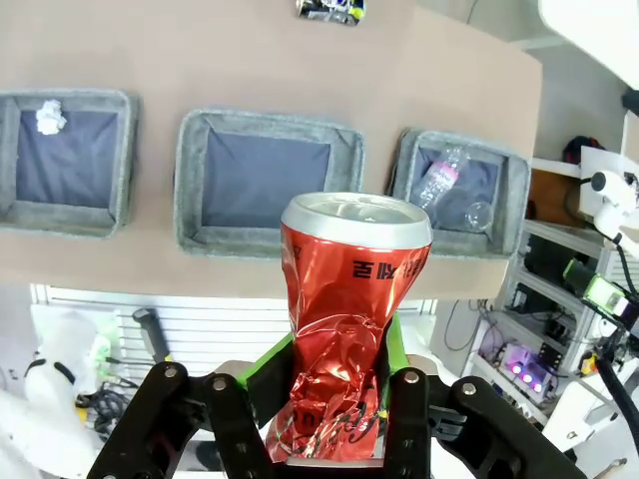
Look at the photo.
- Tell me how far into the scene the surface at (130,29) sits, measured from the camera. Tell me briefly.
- The distance from the camera to the surface at (130,29) is 462 millimetres.
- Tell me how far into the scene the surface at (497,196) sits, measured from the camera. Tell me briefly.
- The distance from the camera to the surface at (497,196) is 725 millimetres.
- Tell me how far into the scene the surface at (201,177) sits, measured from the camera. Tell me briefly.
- The distance from the camera to the surface at (201,177) is 565 millimetres.
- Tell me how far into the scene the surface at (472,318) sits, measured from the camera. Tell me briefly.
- The distance from the camera to the surface at (472,318) is 2032 millimetres.
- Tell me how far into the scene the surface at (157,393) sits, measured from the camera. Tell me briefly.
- The distance from the camera to the surface at (157,393) is 95 millimetres.
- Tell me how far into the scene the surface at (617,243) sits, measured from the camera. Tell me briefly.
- The distance from the camera to the surface at (617,243) is 923 millimetres.
